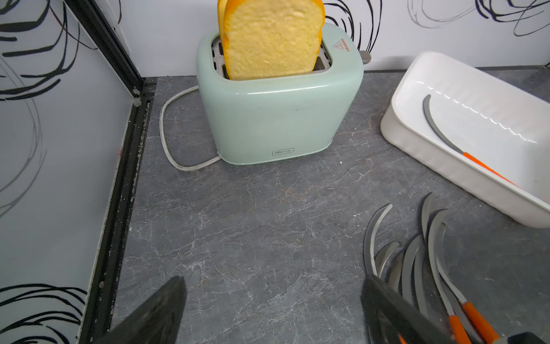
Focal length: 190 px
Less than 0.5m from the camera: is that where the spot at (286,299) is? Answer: Yep.
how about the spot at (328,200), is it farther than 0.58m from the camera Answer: Nope.
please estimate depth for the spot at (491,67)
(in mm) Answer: Somewhere near 567mm.
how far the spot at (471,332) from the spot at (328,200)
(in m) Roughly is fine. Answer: Around 0.26m, point to point.
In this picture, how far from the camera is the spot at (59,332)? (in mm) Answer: The depth is 260mm.
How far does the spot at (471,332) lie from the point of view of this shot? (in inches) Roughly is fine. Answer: It's about 11in away.
